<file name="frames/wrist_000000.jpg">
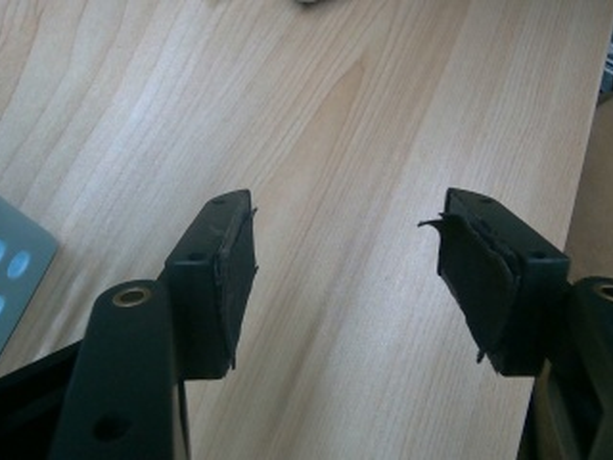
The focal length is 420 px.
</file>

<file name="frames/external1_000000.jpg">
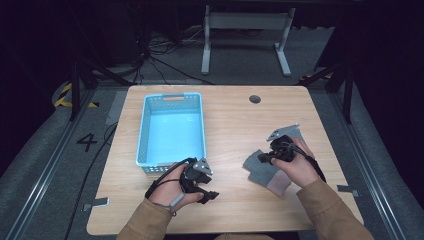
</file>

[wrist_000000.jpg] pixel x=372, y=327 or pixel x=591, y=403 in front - pixel x=591, y=403
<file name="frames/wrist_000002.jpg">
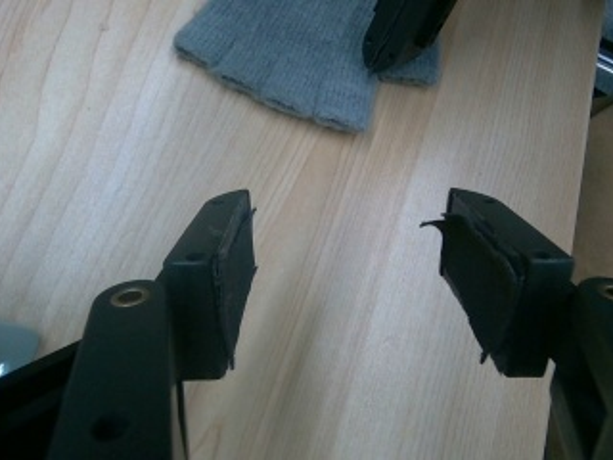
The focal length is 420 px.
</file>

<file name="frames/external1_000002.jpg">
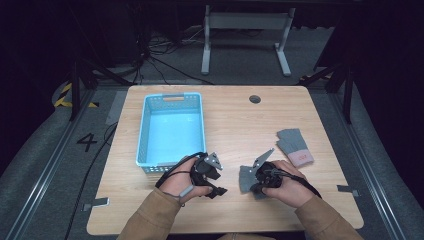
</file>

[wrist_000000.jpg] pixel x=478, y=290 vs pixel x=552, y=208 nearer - pixel x=478, y=290
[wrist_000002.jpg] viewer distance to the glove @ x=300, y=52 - 18.9 cm
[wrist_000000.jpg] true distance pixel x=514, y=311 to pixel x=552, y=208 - 14.1 cm
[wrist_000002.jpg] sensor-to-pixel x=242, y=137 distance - 17.9 cm
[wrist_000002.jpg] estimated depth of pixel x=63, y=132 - 16.9 cm
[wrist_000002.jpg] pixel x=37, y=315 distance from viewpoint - 15.0 cm
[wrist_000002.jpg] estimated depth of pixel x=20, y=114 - 16.9 cm
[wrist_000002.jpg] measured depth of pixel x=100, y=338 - 6.5 cm
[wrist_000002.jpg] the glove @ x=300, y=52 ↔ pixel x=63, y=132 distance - 10.5 cm
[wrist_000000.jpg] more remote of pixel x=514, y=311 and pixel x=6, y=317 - pixel x=6, y=317
